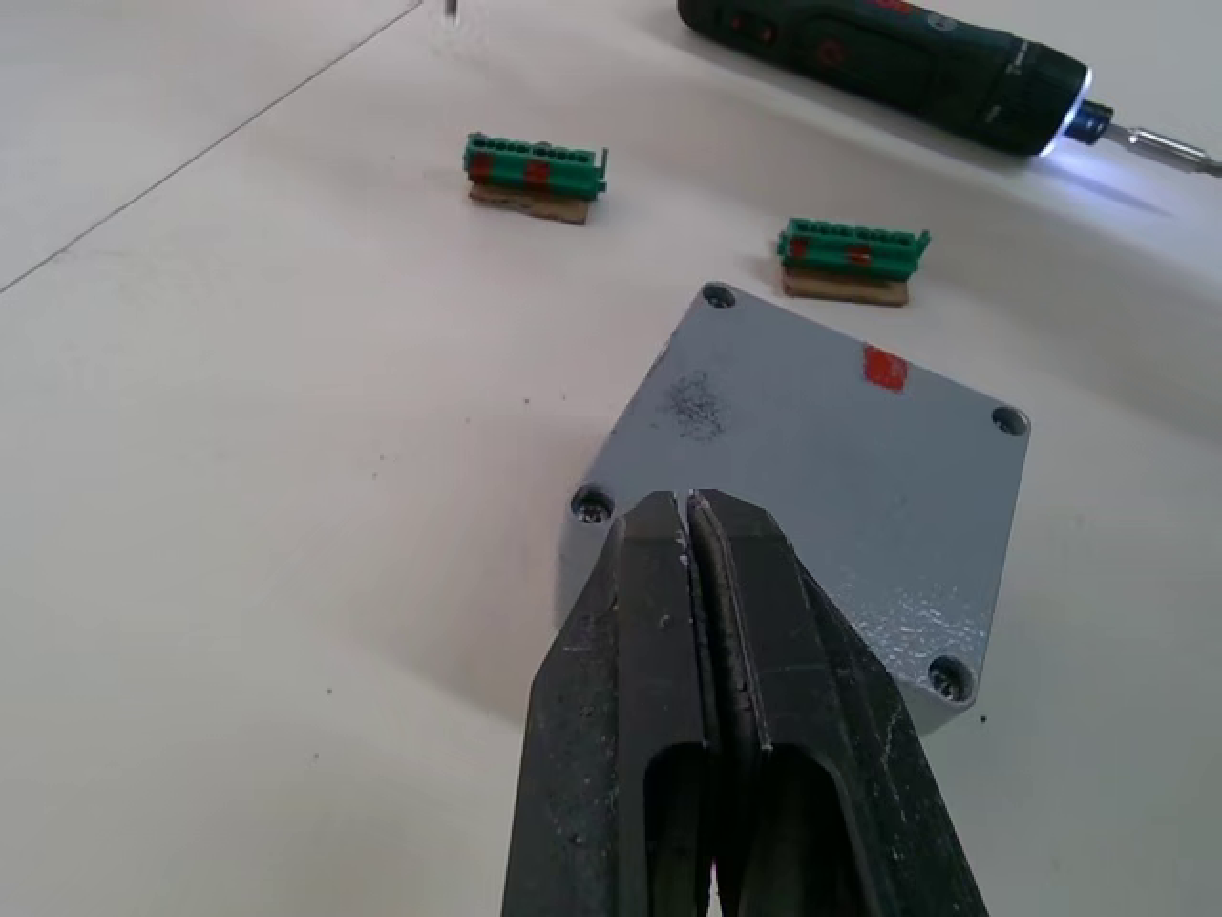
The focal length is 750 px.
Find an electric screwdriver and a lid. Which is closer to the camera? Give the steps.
Electric screwdriver: at (890, 75), depth ≈ 29.4 cm
Lid: at (814, 470), depth ≈ 14.2 cm
Depths: 14.2 < 29.4
Closer to the camera: lid
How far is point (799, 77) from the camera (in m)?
0.329
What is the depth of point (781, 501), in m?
0.137
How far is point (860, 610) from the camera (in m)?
0.126
